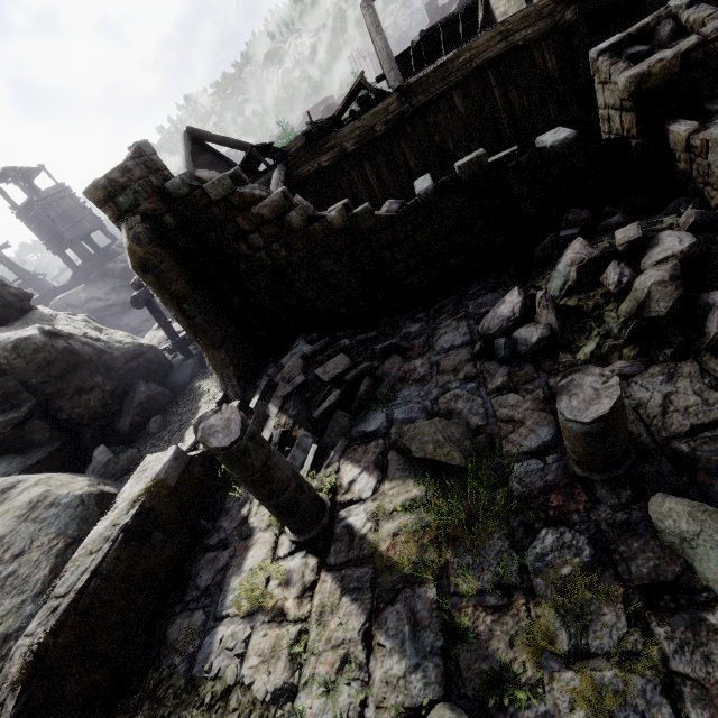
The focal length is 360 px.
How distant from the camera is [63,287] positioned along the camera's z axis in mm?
26312

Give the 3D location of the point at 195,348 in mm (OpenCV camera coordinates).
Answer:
(-7115, -465, 15648)

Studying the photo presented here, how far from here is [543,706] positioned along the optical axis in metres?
2.84

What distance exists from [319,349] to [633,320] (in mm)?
5489

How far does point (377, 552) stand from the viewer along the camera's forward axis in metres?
4.47

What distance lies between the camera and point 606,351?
4840 mm

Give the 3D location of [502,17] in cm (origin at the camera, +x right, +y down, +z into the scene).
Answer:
(554, -1323, 1391)

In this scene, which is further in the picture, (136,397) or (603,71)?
(136,397)

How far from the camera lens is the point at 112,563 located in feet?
16.3

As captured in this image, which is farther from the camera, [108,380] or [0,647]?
[108,380]

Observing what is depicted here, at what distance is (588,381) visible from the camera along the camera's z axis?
11.4 ft

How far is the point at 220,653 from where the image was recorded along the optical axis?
14.6ft

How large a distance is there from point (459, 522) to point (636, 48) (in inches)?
317

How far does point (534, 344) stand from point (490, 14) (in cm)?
1735

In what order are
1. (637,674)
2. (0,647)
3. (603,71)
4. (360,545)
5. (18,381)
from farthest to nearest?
1. (18,381)
2. (603,71)
3. (0,647)
4. (360,545)
5. (637,674)

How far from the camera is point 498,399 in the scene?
17.3 ft

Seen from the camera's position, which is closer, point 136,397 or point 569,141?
point 569,141

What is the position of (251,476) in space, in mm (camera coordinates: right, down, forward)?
(-1310, 1434, 4391)

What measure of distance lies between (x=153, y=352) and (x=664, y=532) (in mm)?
14853

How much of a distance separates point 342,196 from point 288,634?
12754 millimetres

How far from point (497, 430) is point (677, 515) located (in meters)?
2.00

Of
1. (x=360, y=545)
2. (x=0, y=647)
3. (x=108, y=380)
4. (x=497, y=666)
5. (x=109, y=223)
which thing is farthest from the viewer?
(x=109, y=223)

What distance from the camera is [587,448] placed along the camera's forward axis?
3623 mm
